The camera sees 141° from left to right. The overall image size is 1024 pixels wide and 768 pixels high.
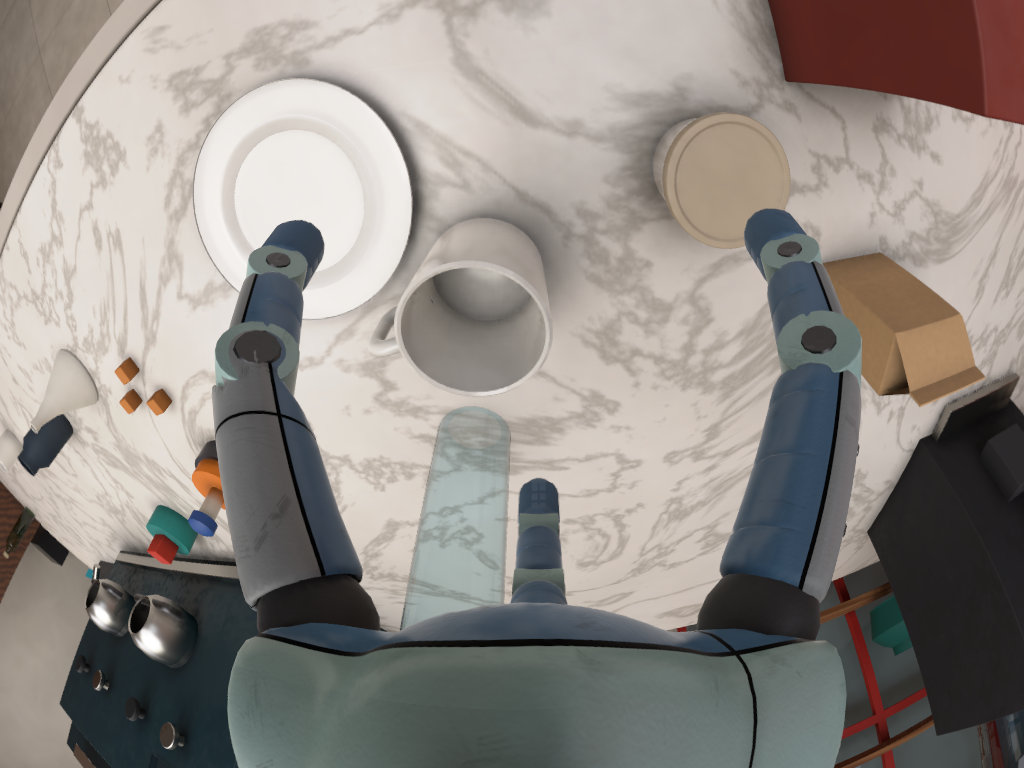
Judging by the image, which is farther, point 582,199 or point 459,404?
point 459,404

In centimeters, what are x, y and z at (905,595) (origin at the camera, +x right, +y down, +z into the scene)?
(73.2, 39.4, 44.7)

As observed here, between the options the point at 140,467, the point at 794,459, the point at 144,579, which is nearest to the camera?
the point at 794,459

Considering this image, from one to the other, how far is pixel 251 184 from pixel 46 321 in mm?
503

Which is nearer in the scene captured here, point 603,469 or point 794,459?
point 794,459

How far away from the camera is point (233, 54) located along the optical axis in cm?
19.1

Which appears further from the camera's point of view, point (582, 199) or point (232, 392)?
point (582, 199)

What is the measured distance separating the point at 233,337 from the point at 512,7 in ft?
0.884

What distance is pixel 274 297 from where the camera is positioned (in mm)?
81

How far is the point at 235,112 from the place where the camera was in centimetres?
21.2

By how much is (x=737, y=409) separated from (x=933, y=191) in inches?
12.88

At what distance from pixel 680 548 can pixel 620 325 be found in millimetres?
429

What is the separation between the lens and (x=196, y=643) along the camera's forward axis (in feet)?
1.831

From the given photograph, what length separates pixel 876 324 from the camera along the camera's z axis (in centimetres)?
22.1

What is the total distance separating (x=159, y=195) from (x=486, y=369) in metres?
0.349

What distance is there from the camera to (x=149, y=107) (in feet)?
0.663

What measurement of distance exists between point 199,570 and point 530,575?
3.199 ft

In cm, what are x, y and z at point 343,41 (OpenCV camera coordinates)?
(-11.6, -23.5, 20.0)

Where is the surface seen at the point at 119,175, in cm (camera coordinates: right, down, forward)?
(-38.0, -20.2, 23.5)

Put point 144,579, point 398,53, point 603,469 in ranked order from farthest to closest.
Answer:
point 144,579 → point 603,469 → point 398,53

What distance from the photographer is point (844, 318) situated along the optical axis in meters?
0.061

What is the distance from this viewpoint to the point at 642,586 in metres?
0.673

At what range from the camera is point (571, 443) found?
0.432 metres
